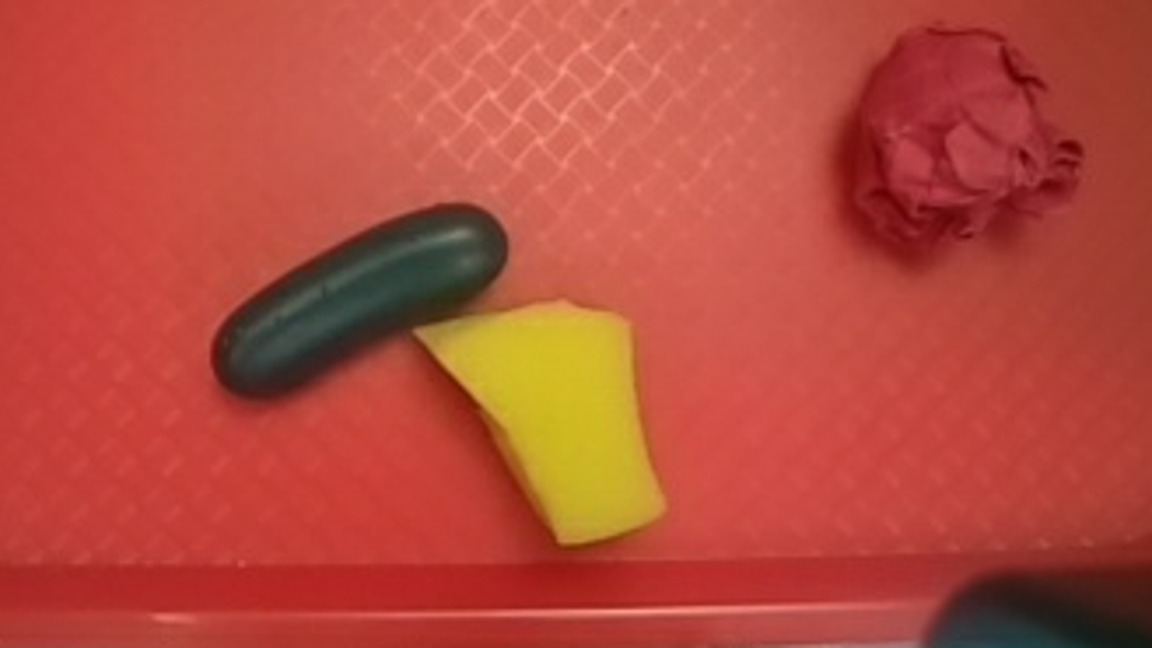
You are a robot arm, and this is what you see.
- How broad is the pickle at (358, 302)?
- 2.3 cm
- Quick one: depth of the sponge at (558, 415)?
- 24.4 cm
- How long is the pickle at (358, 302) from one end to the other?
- 7.1 cm
